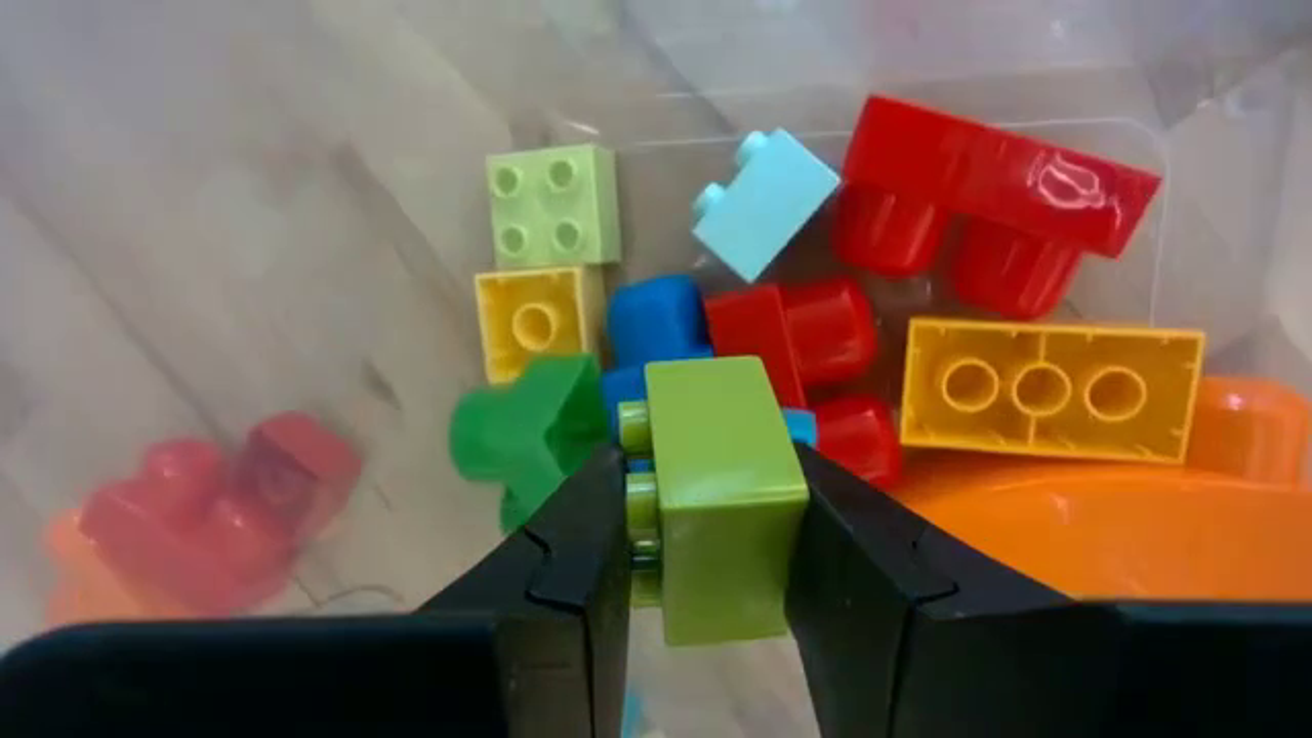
To help someone find the green block at (548, 183), should I tell them to look right of the small blue block at (753, 214) in the image? No.
Which direction should a lid resting on the small blue block at (753, 214) be shifted in the image to cover the green block at (548, 183) instead, left or right? Left.
With scissors working down from the picture's top, which of the orange block at (97, 595) or the small blue block at (753, 214) do they reach first? The small blue block.
Laying a cloth over one half of the frame, left or right, which half leaves the orange block at (97, 595) covered? Left.
